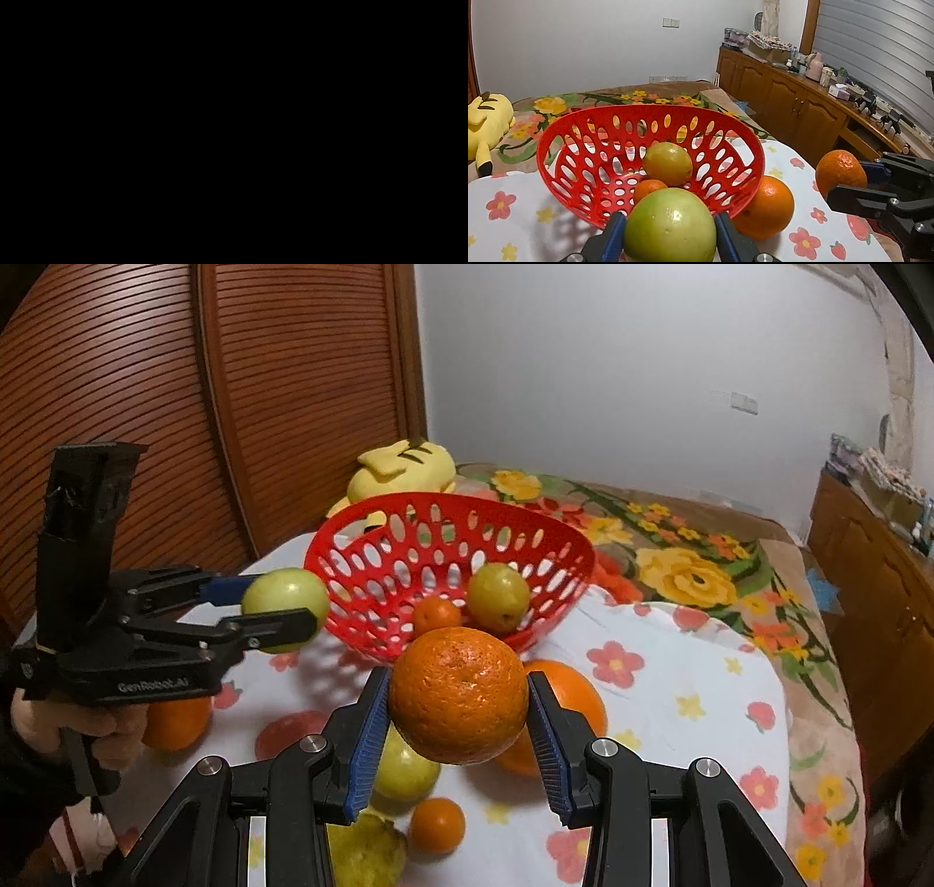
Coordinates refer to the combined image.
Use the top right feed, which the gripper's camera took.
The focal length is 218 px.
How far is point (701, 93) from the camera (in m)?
1.384
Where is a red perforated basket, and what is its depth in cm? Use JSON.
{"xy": [588, 180], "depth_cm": 27.4}
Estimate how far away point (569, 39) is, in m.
1.554
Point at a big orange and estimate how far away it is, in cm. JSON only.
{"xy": [765, 212], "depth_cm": 21.2}
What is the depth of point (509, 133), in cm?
77.7
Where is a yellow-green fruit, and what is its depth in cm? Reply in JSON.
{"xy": [668, 163], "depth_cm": 28.0}
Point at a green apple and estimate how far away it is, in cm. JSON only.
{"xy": [669, 238], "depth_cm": 9.5}
